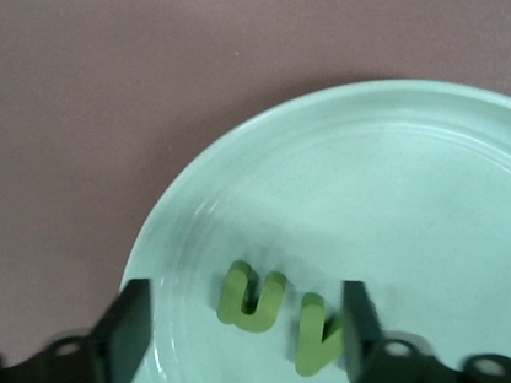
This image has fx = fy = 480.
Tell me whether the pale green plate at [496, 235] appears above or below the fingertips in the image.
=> Above.
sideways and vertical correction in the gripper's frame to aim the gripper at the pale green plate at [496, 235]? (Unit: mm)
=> Right by 92 millimetres; up by 26 millimetres.
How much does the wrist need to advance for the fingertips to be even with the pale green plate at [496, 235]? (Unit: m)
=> ~0.013 metres.
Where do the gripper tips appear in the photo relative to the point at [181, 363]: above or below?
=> Above.
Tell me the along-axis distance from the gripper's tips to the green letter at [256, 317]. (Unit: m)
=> ~0.017 metres.
